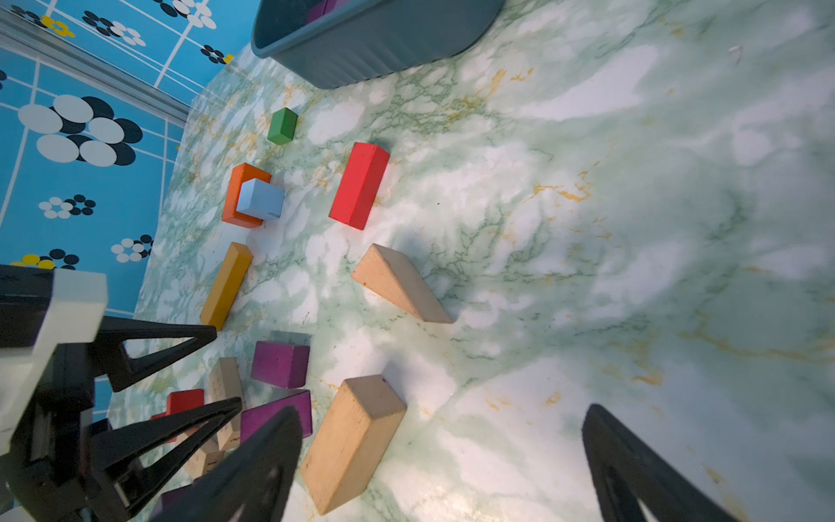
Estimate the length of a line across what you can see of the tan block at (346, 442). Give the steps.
True size ≈ 3.8 cm
Edges: (319, 428), (380, 460)
Apparent size = √((380 - 319)² + (460 - 428)²) = 69 px
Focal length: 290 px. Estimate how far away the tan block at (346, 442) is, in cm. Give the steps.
Depth = focal length × true size / apparent size = 290 × 3.8 / 69 = 16.0 cm
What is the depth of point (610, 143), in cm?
14.1
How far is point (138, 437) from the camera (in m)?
0.18
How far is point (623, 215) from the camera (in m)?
0.13
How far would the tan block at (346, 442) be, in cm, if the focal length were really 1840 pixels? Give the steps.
Depth = focal length × true size / apparent size = 1840 × 3.8 / 69 = 101.3 cm
